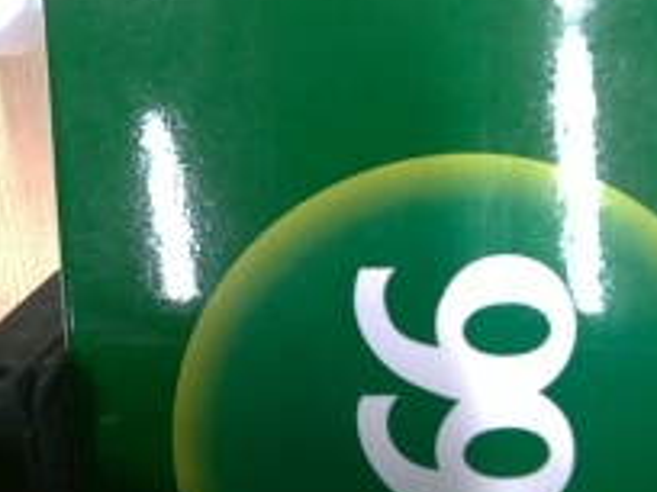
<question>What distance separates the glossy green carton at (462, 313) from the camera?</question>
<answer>Roughly 6.6 centimetres</answer>
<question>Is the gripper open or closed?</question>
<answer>I can't tell, because not enough of the gripper can be clearly made out in the photo.</answer>
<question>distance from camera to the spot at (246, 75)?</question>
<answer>Roughly 6.5 centimetres</answer>
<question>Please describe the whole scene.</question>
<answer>A glossy green surface fills most of the view, with bright light reflections, part of a yellow-green ring and white sideways characters that look like nines or sixes. Along the left edge there is a strip of light wood-like surface with a dark object at the bottom. A bit of something pale shows in the top left corner.</answer>
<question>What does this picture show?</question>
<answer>It shows a close-up of a shiny green surface, which looks like a carton, with a yellow-green ring and large white curved characters printed on it.</answer>
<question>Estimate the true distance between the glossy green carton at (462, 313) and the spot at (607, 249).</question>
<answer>Roughly 1.5 centimetres</answer>
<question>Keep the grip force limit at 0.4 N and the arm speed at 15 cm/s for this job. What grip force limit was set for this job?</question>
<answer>0.4 N</answer>
